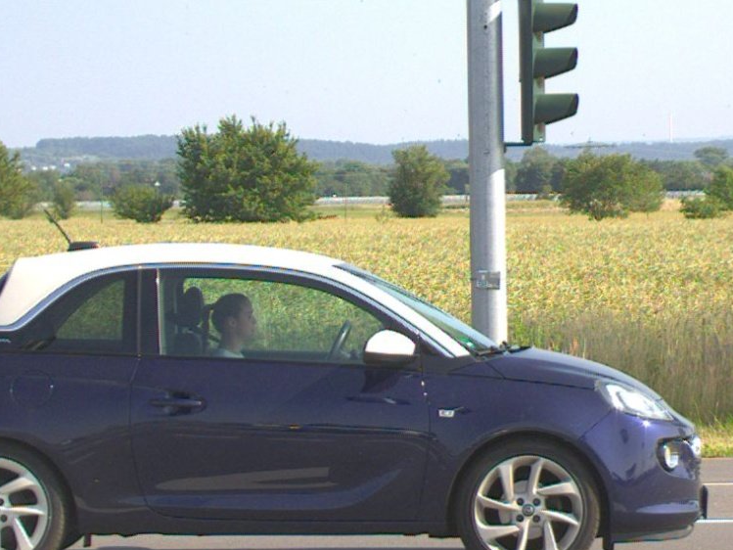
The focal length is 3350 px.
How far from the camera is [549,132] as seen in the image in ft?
84.9

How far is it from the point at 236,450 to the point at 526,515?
4.23 feet

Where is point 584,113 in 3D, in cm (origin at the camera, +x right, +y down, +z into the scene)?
(168, -123, 2568)

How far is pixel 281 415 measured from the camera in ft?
47.6

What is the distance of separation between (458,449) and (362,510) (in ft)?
1.66

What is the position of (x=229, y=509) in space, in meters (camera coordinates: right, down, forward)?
(-0.59, 1.01, 14.53)

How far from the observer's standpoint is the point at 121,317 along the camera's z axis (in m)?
15.5

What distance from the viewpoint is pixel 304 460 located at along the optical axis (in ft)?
47.4

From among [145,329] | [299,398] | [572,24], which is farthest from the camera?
[572,24]

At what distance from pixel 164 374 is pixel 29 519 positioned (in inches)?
33.6

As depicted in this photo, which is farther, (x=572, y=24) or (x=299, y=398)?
(x=572, y=24)

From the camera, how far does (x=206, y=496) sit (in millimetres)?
14512

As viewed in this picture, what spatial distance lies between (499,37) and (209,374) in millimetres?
11538

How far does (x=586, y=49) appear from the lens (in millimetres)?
25732

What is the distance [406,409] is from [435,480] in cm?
34

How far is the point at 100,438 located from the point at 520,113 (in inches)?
458

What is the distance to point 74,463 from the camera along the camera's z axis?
572 inches

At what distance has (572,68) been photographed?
25681 mm

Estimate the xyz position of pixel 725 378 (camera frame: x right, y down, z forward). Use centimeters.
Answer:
(368, 105, 3434)

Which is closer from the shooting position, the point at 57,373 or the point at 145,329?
the point at 57,373

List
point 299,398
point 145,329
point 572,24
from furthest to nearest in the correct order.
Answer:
point 572,24 > point 145,329 > point 299,398

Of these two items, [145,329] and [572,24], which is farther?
[572,24]

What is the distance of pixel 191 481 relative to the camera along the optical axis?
14508mm
